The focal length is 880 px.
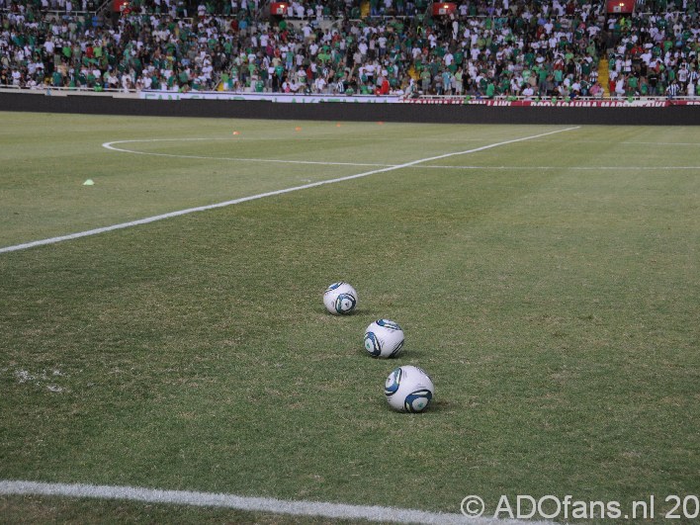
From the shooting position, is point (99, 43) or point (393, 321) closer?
point (393, 321)

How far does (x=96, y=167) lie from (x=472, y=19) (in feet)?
115

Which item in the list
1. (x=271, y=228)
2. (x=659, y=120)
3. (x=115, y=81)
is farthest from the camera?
(x=115, y=81)

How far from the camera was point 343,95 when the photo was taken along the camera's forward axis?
132ft

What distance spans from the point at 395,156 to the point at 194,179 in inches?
234

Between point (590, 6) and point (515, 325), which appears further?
point (590, 6)

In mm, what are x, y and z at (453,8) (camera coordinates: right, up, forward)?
(5486, 13498, 46815)

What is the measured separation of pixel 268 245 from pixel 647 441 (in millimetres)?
4742

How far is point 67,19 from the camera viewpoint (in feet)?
156

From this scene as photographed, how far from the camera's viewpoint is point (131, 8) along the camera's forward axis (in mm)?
49272

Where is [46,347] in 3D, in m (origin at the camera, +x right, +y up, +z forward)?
(-1.60, -0.45, 4.62)

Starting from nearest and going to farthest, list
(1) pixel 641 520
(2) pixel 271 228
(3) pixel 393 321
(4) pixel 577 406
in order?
(1) pixel 641 520
(4) pixel 577 406
(3) pixel 393 321
(2) pixel 271 228

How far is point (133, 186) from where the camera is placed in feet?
39.0

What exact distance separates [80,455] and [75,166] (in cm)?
1180

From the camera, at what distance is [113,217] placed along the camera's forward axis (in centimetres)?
904

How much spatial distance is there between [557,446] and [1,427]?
7.32 feet

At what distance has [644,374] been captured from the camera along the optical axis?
4431 mm

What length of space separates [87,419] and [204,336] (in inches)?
52.2

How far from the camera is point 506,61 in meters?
41.8

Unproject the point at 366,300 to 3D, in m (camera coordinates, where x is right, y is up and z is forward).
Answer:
(0.11, -0.25, 5.92)

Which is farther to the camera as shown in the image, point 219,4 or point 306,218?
point 219,4

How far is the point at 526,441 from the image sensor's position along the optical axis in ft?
11.6

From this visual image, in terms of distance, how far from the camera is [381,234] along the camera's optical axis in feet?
27.8
